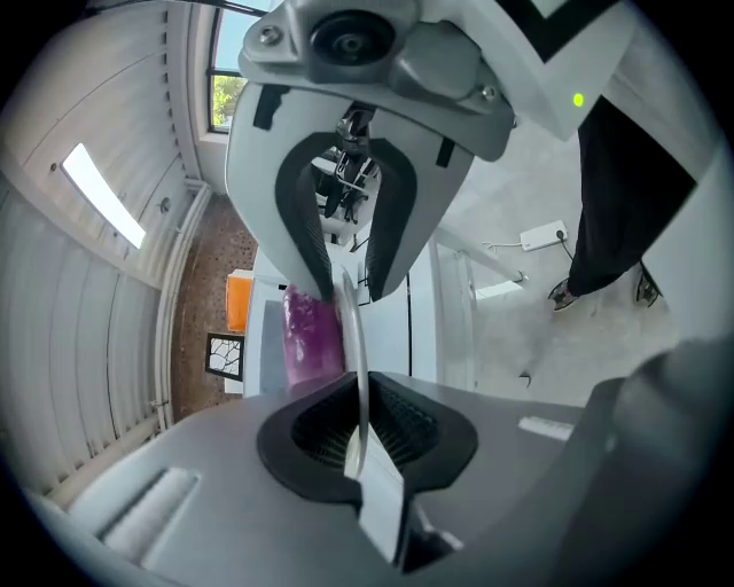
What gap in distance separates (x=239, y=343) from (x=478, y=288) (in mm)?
1122

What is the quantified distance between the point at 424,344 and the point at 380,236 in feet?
0.685

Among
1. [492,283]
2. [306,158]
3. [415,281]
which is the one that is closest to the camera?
[306,158]

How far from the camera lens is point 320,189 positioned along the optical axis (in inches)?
90.50

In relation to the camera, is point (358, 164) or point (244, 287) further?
point (358, 164)

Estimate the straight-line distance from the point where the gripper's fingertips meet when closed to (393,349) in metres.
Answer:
0.222

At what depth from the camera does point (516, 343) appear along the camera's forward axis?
26.63 inches

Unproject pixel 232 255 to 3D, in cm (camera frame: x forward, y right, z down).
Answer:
(232.7, -209.5, -56.2)

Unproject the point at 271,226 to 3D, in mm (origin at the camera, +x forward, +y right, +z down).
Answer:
(85, -51, -35)

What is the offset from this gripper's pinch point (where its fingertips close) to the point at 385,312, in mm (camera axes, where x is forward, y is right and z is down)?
(244, 35, -8)

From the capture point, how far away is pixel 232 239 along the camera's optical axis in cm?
236.5

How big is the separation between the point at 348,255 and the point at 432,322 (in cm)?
27.2

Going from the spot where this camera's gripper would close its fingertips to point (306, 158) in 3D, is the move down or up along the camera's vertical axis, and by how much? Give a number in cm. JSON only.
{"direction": "up", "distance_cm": 11.4}

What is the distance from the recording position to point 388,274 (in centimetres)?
11.4

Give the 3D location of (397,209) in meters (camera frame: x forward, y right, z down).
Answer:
(0.095, 0.019, -0.048)

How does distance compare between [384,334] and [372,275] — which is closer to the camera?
[372,275]

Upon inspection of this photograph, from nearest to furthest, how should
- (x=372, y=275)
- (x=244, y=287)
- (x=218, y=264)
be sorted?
1. (x=372, y=275)
2. (x=244, y=287)
3. (x=218, y=264)

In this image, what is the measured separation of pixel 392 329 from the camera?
32.8cm

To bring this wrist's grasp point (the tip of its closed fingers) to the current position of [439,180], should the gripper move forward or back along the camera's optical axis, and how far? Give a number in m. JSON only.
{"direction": "back", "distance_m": 0.026}

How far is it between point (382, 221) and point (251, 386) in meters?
0.380

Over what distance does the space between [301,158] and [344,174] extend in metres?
2.371

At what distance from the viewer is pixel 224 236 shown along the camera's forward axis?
7.546 feet

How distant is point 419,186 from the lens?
8.5cm

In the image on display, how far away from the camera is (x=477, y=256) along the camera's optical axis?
17.93 inches

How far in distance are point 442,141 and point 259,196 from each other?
9.7 centimetres

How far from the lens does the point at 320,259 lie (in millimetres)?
105

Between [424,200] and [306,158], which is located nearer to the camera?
[306,158]
